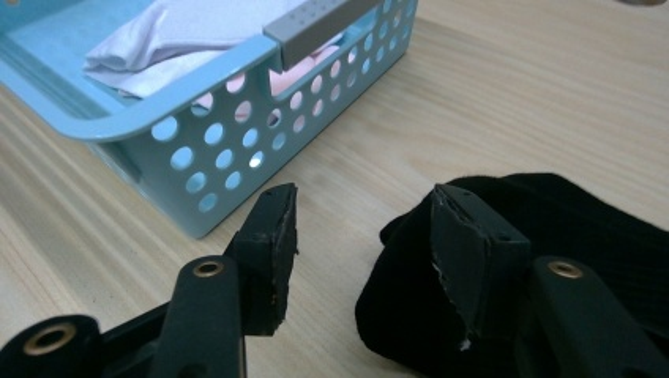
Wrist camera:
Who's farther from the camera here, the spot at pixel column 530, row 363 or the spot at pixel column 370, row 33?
The spot at pixel column 370, row 33.

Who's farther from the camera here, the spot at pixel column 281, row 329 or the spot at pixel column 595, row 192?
The spot at pixel column 595, row 192.

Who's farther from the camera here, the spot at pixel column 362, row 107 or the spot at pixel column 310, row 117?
The spot at pixel column 362, row 107.

